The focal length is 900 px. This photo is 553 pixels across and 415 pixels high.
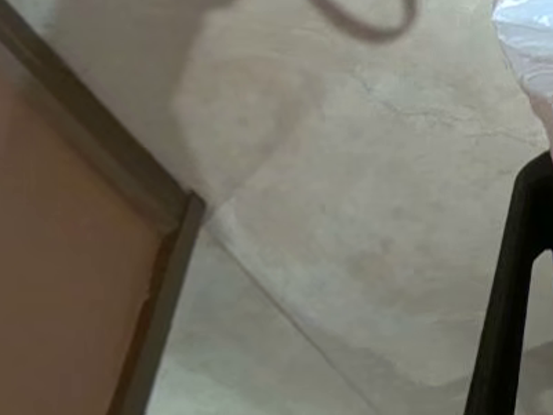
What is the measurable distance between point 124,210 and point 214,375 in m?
0.299

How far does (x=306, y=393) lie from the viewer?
799mm

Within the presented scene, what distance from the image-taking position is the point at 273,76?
0.607 meters

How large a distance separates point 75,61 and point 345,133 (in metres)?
0.176

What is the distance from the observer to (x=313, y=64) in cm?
59.8

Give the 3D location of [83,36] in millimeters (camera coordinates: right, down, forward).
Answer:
(-116, -107, 611)

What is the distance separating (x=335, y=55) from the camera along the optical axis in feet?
1.940

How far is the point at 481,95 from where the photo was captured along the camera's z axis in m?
0.590

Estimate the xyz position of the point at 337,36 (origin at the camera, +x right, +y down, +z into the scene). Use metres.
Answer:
(0.040, -0.109, 0.584)

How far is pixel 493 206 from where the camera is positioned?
25.05 inches

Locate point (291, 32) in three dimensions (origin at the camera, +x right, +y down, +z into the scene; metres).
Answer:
(0.012, -0.111, 0.588)

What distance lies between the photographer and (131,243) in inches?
20.50

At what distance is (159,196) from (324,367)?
279mm

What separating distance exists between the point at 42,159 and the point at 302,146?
196 millimetres

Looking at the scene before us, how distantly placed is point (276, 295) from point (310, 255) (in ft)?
0.164

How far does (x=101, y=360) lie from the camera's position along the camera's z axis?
0.458 m

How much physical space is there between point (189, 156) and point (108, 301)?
0.622ft

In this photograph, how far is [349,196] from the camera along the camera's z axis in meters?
0.654
